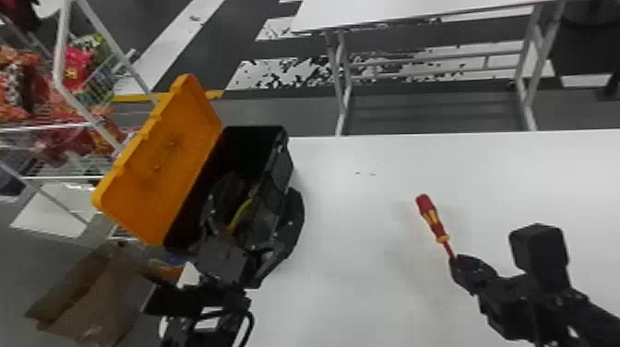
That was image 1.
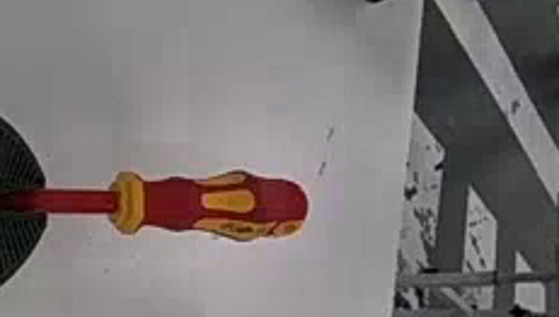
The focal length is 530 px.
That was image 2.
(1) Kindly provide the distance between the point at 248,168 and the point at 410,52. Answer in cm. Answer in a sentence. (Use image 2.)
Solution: The Euclidean distance from the point at 248,168 to the point at 410,52 measures 34.2 centimetres.
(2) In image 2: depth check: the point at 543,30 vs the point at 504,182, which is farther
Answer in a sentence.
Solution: Of the point at 543,30 and the point at 504,182, the camera is farther from the point at 543,30.
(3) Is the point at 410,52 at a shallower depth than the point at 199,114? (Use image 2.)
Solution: No.
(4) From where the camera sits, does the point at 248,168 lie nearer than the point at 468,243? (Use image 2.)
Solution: Yes.
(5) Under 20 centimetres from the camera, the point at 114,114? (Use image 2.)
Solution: No.
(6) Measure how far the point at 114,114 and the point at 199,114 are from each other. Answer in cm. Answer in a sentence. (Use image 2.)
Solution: A straight line from the point at 114,114 to the point at 199,114 would be 7.1 centimetres long.
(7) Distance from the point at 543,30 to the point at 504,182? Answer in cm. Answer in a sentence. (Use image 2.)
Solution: As the crow flies, the point at 504,182 to the point at 543,30 is 229.0 centimetres.
